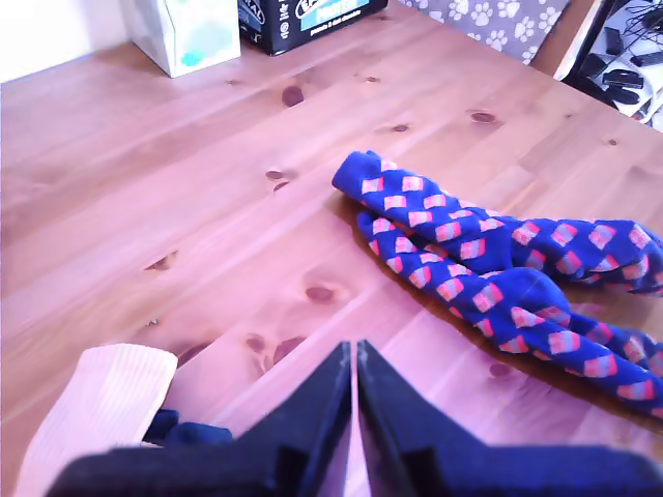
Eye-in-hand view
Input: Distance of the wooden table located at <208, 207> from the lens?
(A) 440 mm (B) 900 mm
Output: A
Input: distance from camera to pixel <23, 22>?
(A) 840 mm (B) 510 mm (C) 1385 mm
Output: B
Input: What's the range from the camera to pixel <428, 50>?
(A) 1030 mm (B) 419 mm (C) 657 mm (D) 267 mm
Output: C
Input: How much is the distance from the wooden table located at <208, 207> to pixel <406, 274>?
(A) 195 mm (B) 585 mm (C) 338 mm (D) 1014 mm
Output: A
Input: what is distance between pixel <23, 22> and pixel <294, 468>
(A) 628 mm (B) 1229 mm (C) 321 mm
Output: A
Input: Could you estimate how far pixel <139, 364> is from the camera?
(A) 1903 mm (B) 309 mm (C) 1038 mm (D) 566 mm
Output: B
